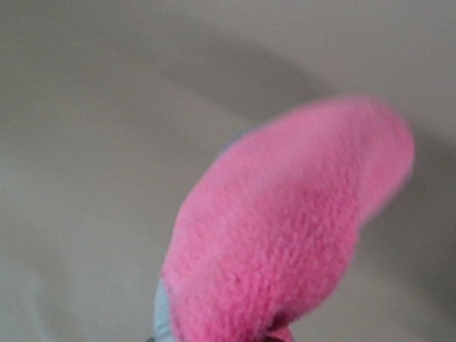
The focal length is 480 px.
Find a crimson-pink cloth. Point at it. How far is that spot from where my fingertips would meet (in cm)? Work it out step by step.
Where the fingertips would meet: pixel (226, 315), depth ≈ 16.4 cm
Crimson-pink cloth: pixel (267, 226), depth ≈ 17.5 cm
Ahead = object depth − fingertip depth = 17.5 − 16.4 = 1.1 cm
Right of the fingertips ≈ 1.4 cm
Down from the fingertips ≈ -2.9 cm
Distance = √(ahead² + right² + down²) = √(1.1² + 1.4² + (-2.9)²) = 3.4 cm
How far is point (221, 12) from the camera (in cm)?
42.9
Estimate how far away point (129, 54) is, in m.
0.47
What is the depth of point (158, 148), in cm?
49.3
